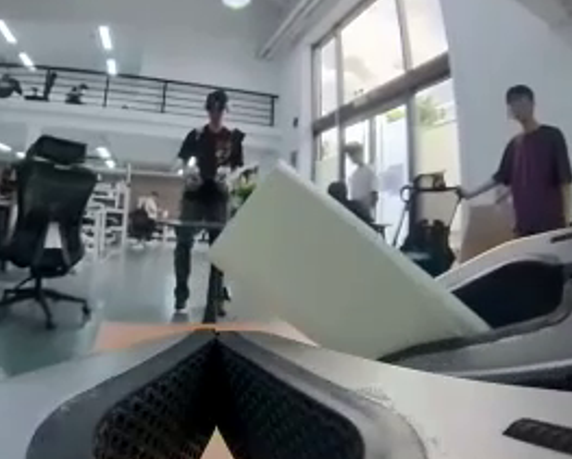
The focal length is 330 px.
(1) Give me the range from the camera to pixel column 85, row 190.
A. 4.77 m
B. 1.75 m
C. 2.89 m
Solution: B. 1.75 m
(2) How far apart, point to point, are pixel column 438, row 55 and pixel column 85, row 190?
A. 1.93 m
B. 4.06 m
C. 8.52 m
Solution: B. 4.06 m
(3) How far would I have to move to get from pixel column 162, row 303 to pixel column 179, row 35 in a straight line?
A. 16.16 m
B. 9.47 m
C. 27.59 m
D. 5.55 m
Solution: D. 5.55 m
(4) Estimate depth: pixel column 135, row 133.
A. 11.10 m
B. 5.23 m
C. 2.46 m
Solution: B. 5.23 m
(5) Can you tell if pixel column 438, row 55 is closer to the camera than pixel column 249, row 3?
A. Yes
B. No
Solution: A. Yes
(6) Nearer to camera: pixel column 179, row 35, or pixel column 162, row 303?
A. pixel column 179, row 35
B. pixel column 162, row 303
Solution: B. pixel column 162, row 303
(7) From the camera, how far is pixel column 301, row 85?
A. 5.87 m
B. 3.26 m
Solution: A. 5.87 m
